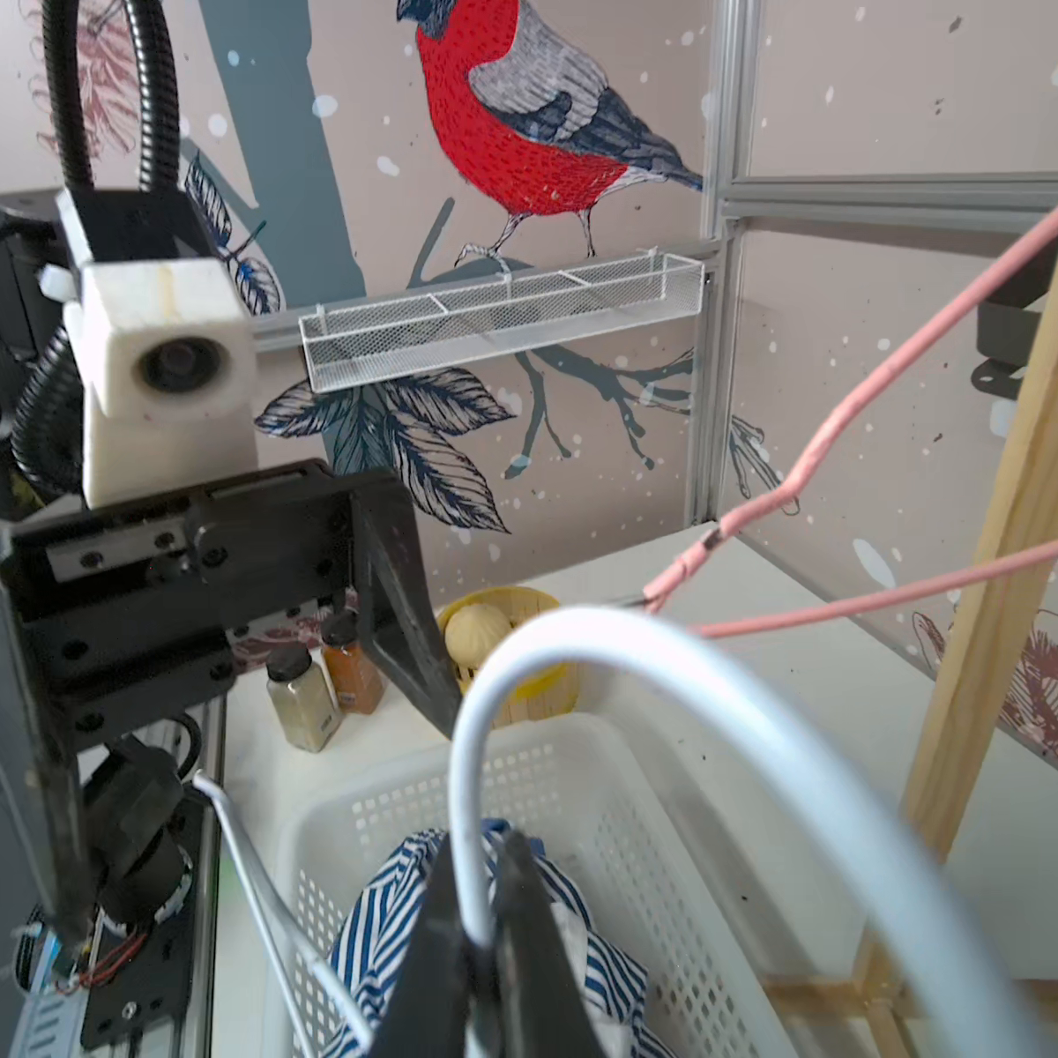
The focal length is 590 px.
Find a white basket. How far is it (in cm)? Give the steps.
Position in the image: (653, 284)
Opposite edges: (305, 352), (702, 282)
Apparent span = √((702 - 305)² + (352 - 282)²) = 403 px
True span ≈ 46.5 cm
Depth = focal length × true span / apparent span = 590 × 46.5 / 403 = 68.1 cm
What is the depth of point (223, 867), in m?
0.534
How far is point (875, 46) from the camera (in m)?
0.552
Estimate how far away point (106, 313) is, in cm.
12.5
